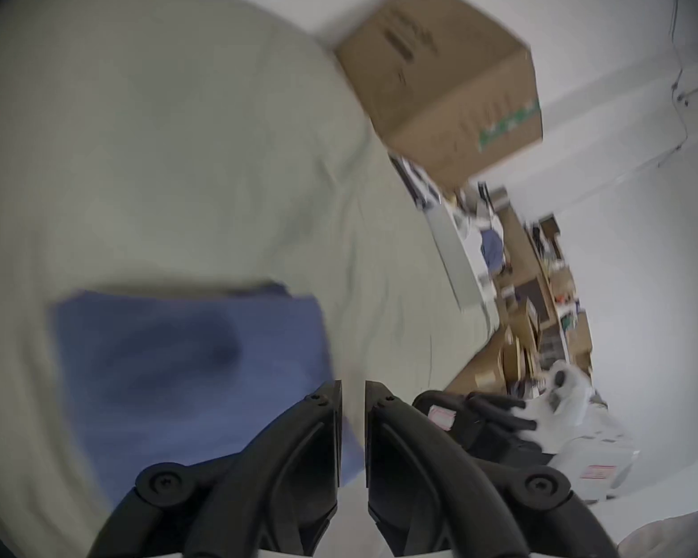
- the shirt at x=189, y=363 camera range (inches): 5.8
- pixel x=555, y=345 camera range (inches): 73.8
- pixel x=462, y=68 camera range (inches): 18.2
